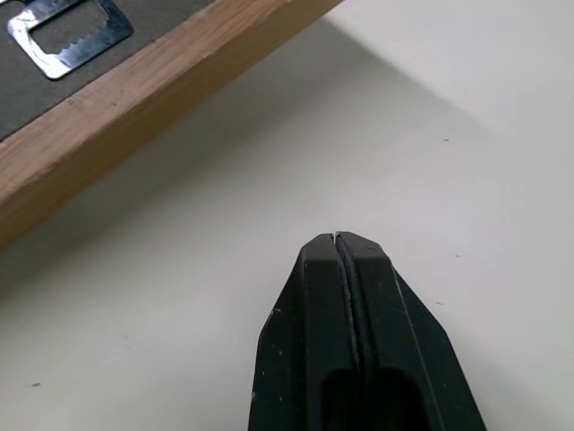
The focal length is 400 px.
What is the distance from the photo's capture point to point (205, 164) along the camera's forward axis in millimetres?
120

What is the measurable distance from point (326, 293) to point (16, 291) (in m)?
0.09

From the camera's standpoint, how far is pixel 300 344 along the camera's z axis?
0.06 m

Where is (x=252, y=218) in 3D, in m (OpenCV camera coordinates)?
(-0.010, 0.001, 0.116)

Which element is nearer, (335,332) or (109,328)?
(335,332)

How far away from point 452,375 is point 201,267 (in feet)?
0.23

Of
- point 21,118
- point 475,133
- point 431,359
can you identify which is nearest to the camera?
point 431,359

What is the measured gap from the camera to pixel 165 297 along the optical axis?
0.11 meters

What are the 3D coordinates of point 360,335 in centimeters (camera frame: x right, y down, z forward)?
(1.2, 1.9, 6.3)

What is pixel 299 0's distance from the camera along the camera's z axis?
0.10 metres

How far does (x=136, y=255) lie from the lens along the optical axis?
11.0 centimetres

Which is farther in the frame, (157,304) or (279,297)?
(157,304)

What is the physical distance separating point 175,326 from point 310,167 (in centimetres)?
6.1

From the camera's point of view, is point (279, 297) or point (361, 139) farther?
point (361, 139)

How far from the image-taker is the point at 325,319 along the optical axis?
0.211 feet

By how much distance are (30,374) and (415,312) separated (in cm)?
9.1

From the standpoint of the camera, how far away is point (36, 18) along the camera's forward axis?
0.11m

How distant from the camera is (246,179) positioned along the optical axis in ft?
0.40

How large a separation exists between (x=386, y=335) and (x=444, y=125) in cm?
10.1

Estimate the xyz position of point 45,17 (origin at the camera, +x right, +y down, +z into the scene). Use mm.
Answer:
(-65, -53, 107)

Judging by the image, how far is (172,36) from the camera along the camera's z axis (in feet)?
0.29

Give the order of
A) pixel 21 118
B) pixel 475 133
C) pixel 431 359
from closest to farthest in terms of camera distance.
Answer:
pixel 431 359 < pixel 21 118 < pixel 475 133
